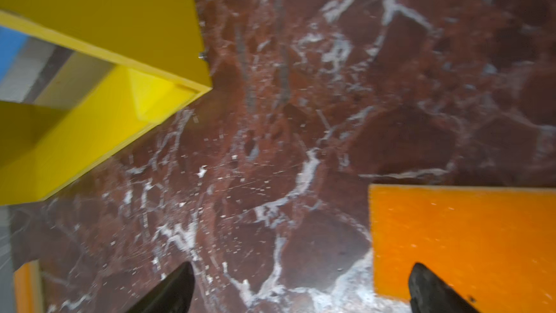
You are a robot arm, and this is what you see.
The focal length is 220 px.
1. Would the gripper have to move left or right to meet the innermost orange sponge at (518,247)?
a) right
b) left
a
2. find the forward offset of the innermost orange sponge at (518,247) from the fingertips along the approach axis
17 mm
